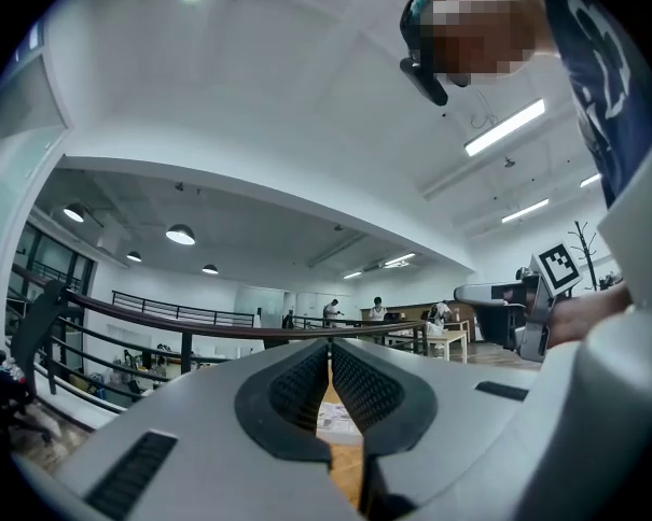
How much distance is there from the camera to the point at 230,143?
49.70 inches

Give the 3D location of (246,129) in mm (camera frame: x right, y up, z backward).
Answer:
(-874, 1430, -1394)

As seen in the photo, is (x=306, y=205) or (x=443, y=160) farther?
(x=443, y=160)

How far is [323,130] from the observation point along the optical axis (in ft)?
6.632

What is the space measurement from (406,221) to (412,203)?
0.605 metres

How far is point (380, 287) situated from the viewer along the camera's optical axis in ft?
20.595

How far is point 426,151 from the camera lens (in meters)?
2.345

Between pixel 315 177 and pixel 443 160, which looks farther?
pixel 443 160

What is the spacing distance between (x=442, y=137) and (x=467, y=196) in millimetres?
1742

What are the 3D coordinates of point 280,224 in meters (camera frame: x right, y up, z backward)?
(-1.250, 0.999, -4.365)

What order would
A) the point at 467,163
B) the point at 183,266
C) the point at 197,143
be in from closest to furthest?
the point at 197,143, the point at 467,163, the point at 183,266

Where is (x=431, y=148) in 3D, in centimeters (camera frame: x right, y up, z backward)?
(188.4, 202.3, -226.6)

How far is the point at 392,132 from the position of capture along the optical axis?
214.8 cm

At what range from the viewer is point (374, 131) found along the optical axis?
85.58 inches

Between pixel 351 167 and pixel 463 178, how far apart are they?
248.7 centimetres

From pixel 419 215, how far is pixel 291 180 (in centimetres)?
233.5

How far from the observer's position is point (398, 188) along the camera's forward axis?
2.548 m

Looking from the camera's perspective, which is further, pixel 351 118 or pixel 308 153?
pixel 351 118

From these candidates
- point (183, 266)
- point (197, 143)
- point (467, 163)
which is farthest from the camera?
point (183, 266)

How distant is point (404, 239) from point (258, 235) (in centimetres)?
419.9

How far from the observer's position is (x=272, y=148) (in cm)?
148.7

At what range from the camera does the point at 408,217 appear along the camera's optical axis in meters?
2.402

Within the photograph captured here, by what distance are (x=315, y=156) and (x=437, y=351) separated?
523.5 centimetres
